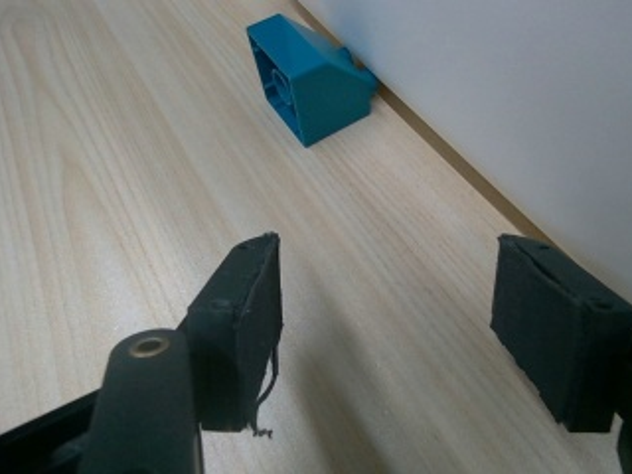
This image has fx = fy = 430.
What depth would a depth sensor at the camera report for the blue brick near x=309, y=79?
About 13.7 centimetres
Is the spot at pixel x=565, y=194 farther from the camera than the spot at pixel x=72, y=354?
No
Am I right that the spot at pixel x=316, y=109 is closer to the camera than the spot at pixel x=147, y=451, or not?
No
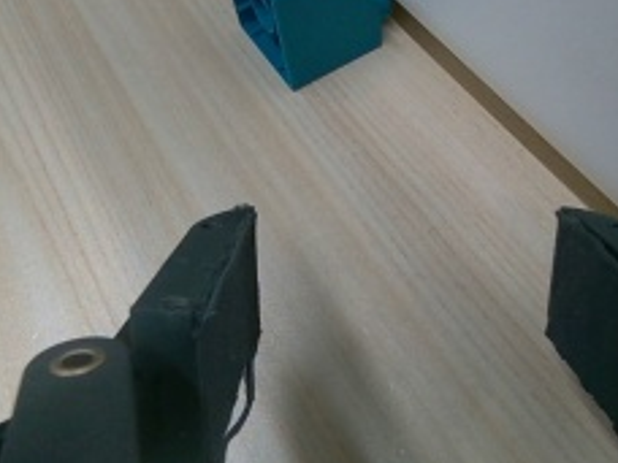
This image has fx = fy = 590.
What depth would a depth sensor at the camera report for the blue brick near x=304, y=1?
About 13.7 centimetres
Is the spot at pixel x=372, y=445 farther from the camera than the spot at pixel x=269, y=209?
No
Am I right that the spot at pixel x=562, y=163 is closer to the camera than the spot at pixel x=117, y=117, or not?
Yes
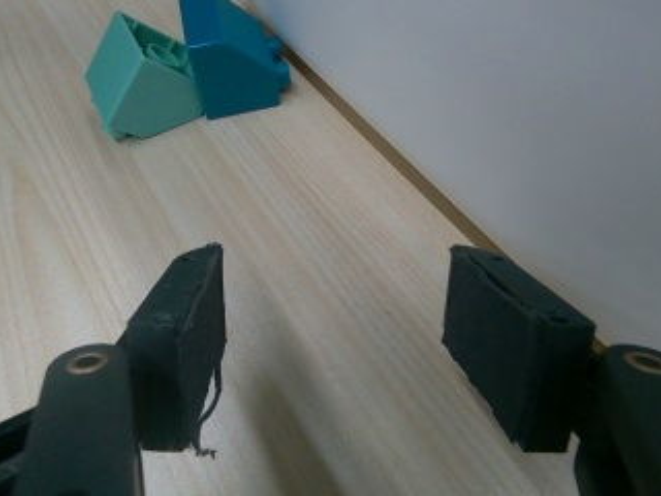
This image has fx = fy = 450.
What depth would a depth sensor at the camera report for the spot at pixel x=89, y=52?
About 18.9 centimetres
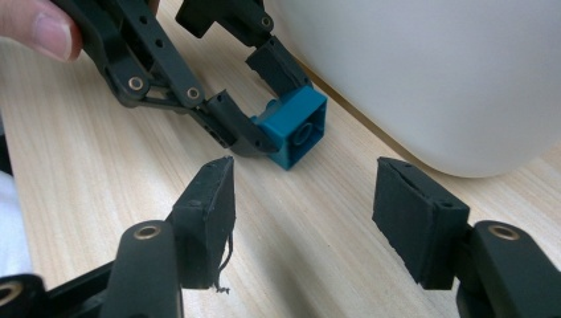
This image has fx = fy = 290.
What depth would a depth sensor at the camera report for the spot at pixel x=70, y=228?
About 14.6 centimetres
